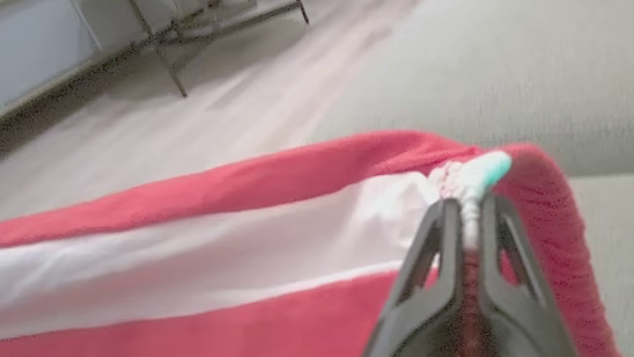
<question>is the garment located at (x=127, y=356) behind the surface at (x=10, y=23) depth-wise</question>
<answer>No</answer>
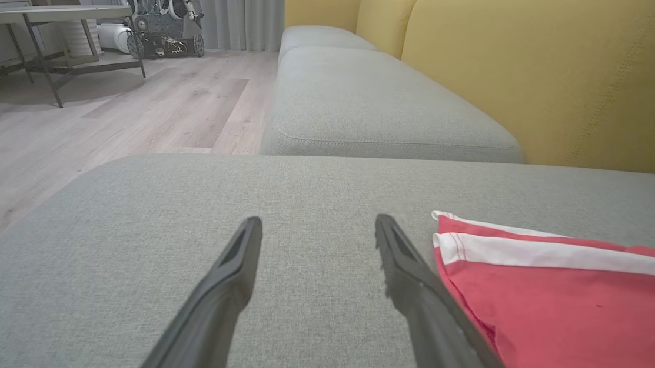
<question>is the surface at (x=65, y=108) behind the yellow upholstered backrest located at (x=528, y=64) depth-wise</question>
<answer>Yes</answer>
